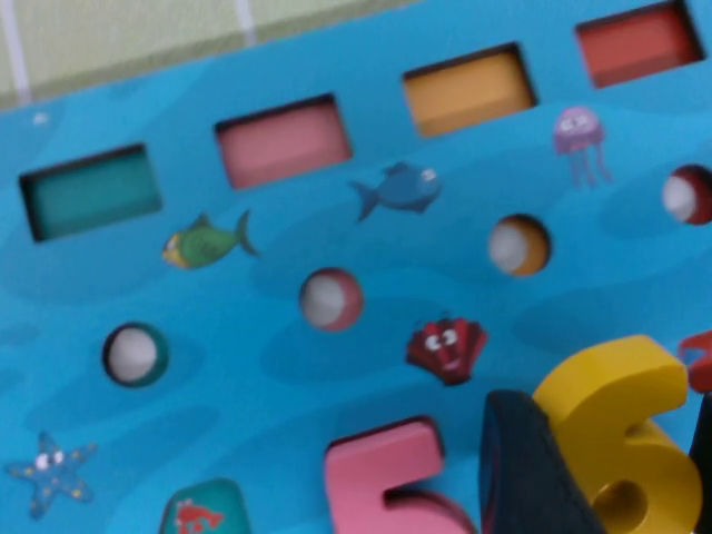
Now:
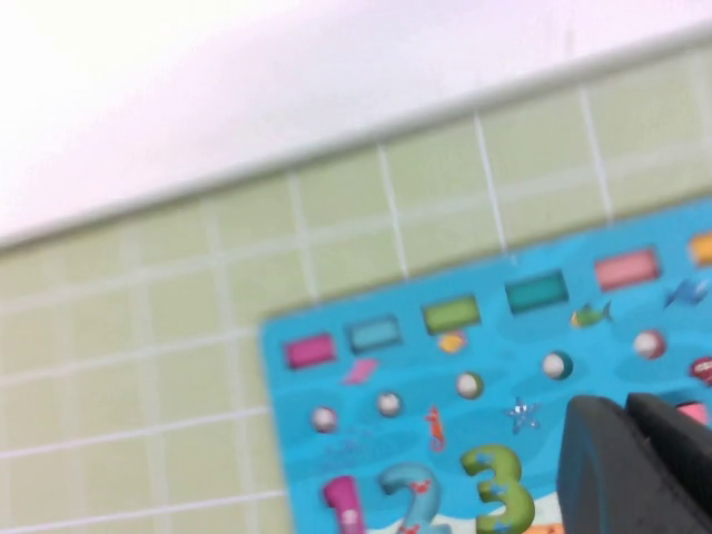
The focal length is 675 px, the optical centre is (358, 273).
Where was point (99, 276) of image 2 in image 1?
out of view
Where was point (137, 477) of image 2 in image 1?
out of view
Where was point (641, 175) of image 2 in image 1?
out of view
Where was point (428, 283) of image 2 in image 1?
out of view
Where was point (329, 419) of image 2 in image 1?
out of view
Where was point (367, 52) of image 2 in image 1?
out of view
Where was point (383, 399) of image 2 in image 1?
out of view
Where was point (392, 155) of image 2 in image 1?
out of view
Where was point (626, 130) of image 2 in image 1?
out of view
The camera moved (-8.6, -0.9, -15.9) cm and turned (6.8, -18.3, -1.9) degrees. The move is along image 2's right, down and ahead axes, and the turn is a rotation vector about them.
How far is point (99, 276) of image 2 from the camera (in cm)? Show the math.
Match in image 1: out of view, so can't triangulate
Depth by eye ≈ 39.8 cm
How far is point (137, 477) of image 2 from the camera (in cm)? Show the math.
Match in image 1: out of view, so can't triangulate
Depth by eye ≈ 36.9 cm
